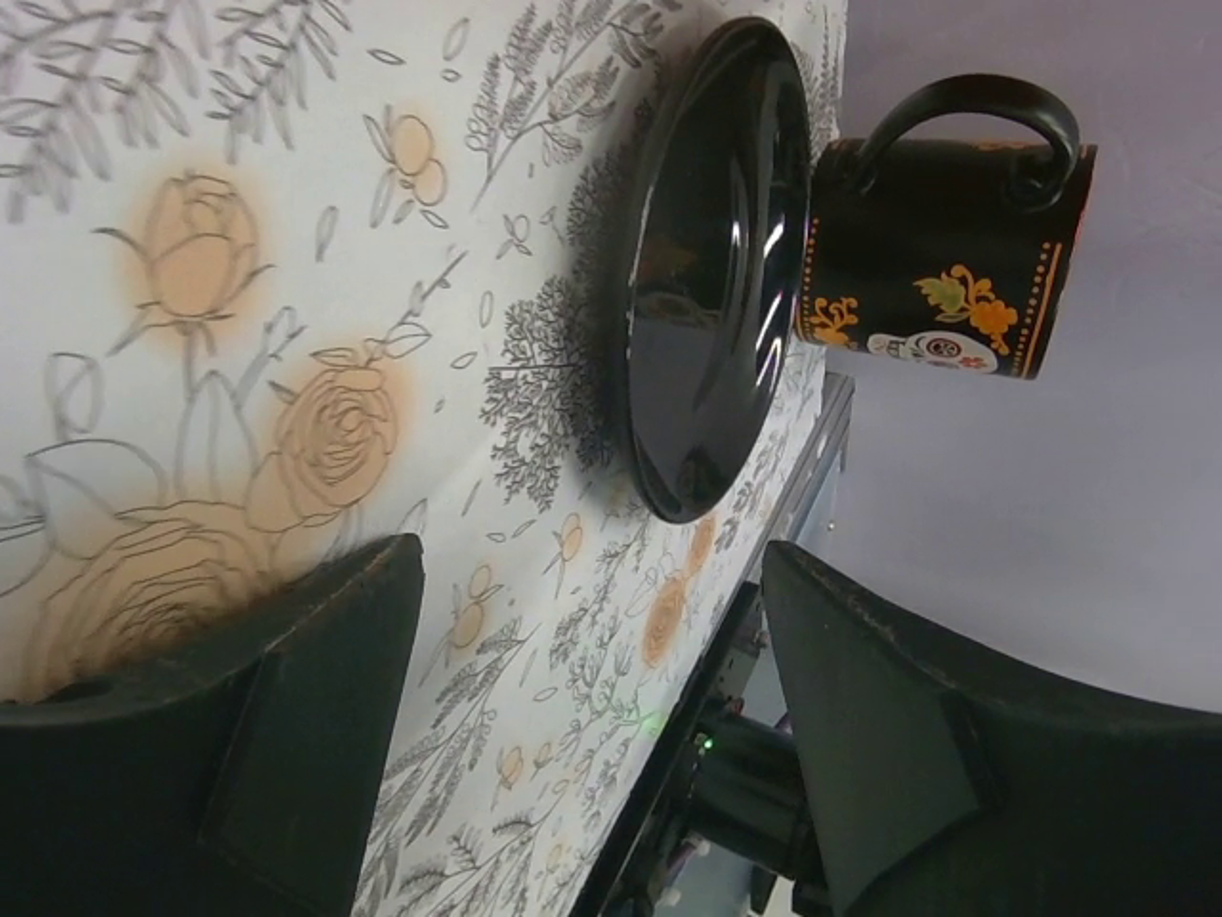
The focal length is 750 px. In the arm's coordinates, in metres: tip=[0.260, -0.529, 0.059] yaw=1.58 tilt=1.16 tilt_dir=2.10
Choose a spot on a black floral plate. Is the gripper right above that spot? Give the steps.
Black floral plate: pixel (711, 258)
Going straight down, the gripper lands at: (450, 519)
Offset right in the image ≈ 0.120 m
Offset up in the image ≈ 0.042 m
Image right, in the arm's axes = (cos(yaw), sin(yaw)) = (cos(1.58), sin(1.58)) = (-0.009, 1.000)
Image up, in the arm's axes = (-sin(yaw), cos(yaw)) = (-1.000, -0.009)
Move = offset right * image right + offset up * image up = 0.120 * (-0.009, 1.000) + 0.042 * (-1.000, -0.009) = (-0.043, 0.120) m
New position = tip + move = (0.260, -0.529) + (-0.043, 0.120) = (0.217, -0.409) m
Distance to move = sqrt((-0.043)^2 + 0.120^2) = 0.127 m
Lined up (within 0.02 m)? 0.127 >= 0.02, so no
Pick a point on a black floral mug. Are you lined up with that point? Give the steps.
Black floral mug: pixel (940, 243)
Going straight down, the gripper lands at: (450, 519)
Offset right in the image ≈ 0.246 m
Offset up in the image ≈ 0.038 m
Image right, in the arm's axes = (cos(yaw), sin(yaw)) = (cos(1.58), sin(1.58)) = (-0.009, 1.000)
Image up, in the arm's axes = (-sin(yaw), cos(yaw)) = (-1.000, -0.009)
Move = offset right * image right + offset up * image up = 0.246 * (-0.009, 1.000) + 0.038 * (-1.000, -0.009) = (-0.040, 0.246) m
New position = tip + move = (0.260, -0.529) + (-0.040, 0.246) = (0.220, -0.283) m
Distance to move = sqrt((-0.040)^2 + 0.246^2) = 0.249 m
Lined up (within 0.02 m)? 0.249 >= 0.02, so no
